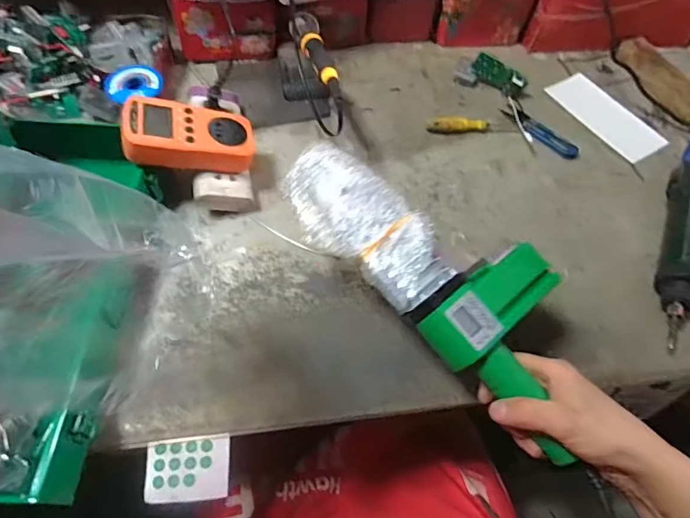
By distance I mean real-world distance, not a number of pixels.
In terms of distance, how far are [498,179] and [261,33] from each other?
0.370m

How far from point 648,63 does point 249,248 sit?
1.982ft

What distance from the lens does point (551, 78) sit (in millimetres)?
637

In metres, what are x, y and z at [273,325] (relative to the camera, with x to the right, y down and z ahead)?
(-0.072, 0.065, 0.435)

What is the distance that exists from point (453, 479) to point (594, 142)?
1.511 feet

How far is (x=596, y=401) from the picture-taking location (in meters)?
0.328

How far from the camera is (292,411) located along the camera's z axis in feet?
1.299

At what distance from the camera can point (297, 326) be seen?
0.436 m

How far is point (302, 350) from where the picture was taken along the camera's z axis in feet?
1.394

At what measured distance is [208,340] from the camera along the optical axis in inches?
16.70

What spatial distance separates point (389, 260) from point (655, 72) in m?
0.533

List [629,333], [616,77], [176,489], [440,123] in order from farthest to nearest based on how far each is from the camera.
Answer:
[616,77], [440,123], [629,333], [176,489]

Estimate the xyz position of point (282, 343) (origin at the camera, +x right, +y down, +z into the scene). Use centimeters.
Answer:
(-6.1, 8.2, 42.6)

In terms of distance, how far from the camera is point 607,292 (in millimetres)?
479

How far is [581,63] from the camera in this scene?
679mm

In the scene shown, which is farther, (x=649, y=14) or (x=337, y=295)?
(x=649, y=14)

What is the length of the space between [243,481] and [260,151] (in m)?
0.413

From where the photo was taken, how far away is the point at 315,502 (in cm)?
54.4

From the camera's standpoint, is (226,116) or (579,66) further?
(579,66)

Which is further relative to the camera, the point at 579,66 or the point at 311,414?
the point at 579,66

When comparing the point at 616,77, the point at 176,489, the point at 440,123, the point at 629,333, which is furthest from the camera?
the point at 616,77

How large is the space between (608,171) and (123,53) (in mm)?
606

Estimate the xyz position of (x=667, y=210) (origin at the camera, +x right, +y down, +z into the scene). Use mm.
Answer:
(361, -54, 505)
